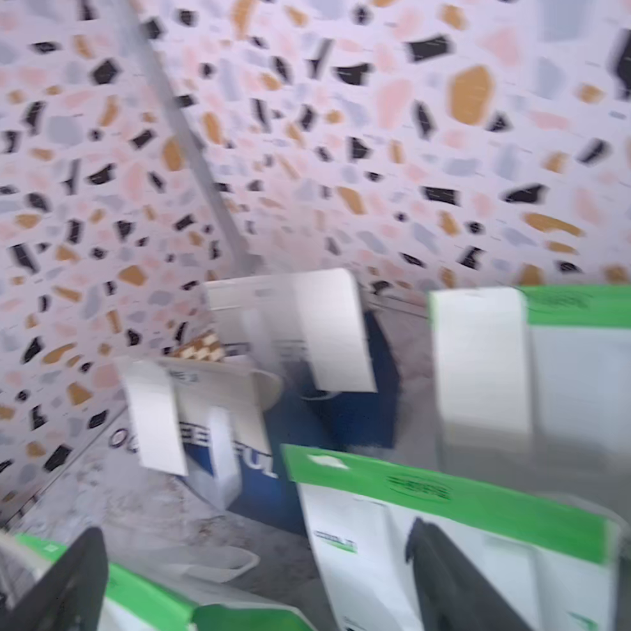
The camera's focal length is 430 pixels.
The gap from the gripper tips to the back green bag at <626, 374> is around 36.2cm.
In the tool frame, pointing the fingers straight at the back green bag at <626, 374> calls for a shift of 27.6cm to the right and 10.4cm down.
